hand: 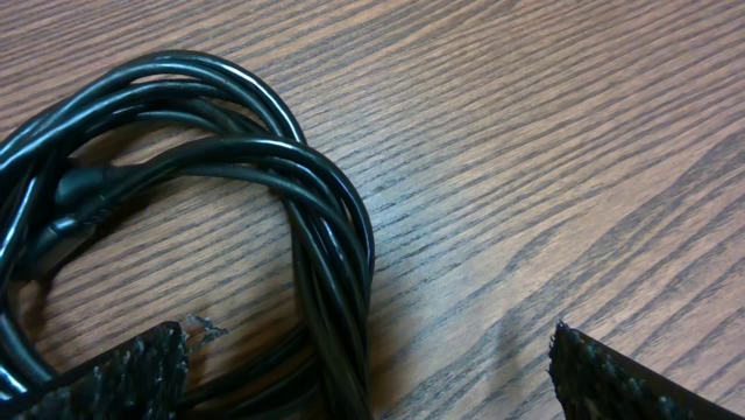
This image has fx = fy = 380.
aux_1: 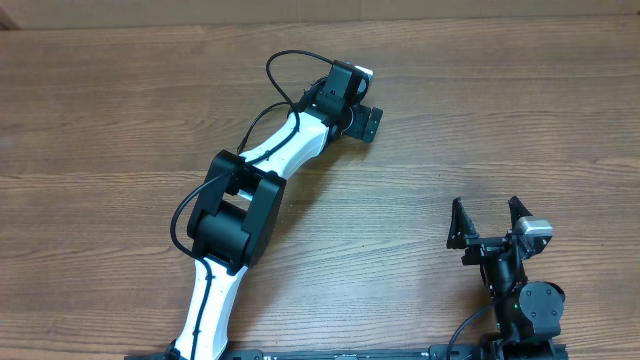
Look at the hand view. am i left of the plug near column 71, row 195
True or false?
False.

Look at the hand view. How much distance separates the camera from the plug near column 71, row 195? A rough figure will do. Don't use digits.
Ten centimetres.

